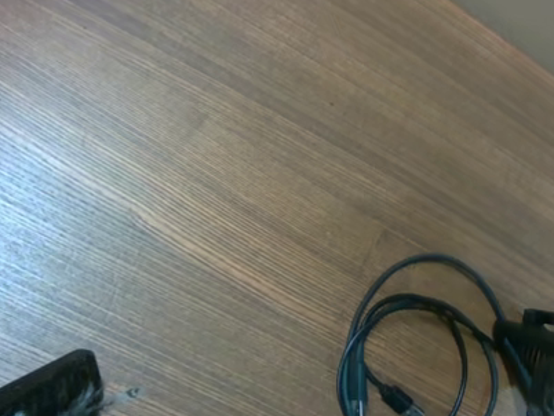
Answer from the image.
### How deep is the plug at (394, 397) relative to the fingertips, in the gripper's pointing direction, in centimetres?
~15.9 centimetres

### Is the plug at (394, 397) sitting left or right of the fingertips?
right

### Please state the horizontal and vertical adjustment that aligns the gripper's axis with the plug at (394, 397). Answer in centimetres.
right 5.3 centimetres; down 18.1 centimetres

